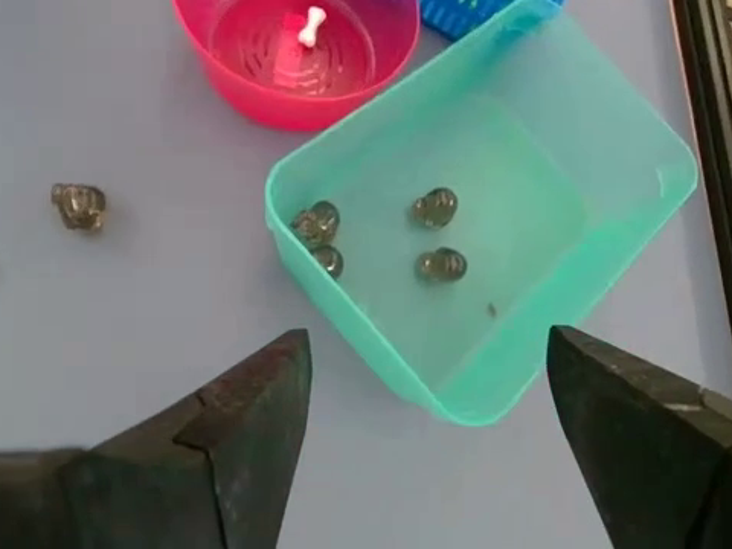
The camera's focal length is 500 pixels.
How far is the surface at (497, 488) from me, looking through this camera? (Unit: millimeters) approximately 240 millimeters
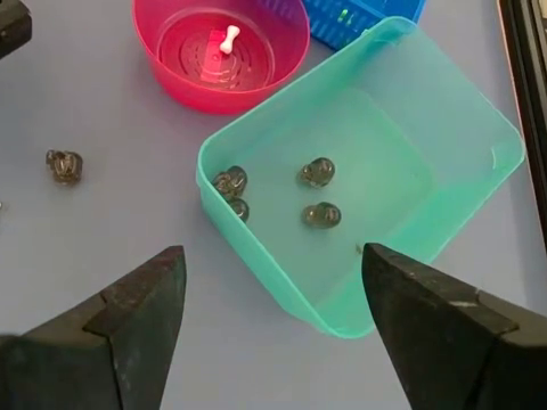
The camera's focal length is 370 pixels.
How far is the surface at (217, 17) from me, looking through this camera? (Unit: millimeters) approximately 288 millimeters
